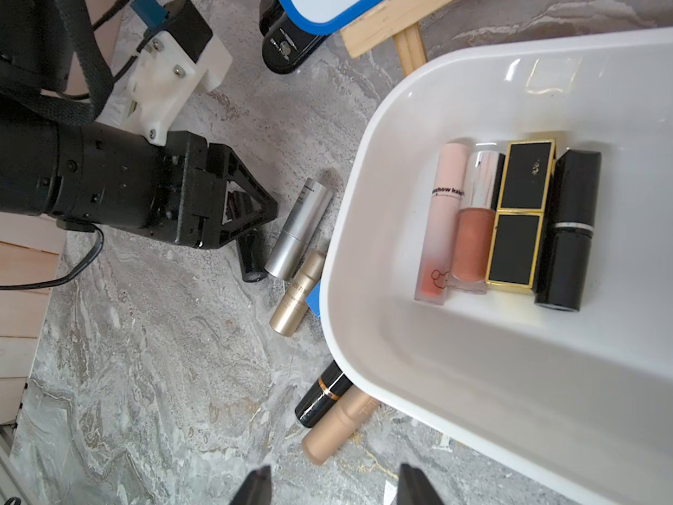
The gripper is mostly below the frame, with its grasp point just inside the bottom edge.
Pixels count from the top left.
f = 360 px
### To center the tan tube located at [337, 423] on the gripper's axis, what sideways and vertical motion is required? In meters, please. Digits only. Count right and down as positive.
-0.006, +0.094

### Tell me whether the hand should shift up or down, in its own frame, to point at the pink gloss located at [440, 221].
up

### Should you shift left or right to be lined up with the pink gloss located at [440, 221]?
right

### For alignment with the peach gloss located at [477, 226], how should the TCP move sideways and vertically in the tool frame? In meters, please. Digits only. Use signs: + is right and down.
+0.071, -0.024

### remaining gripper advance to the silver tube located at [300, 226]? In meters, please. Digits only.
0.202

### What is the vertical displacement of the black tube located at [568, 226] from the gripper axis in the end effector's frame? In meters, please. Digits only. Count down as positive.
-0.032

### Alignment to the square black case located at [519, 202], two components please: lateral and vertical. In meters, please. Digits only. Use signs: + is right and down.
+0.089, -0.039

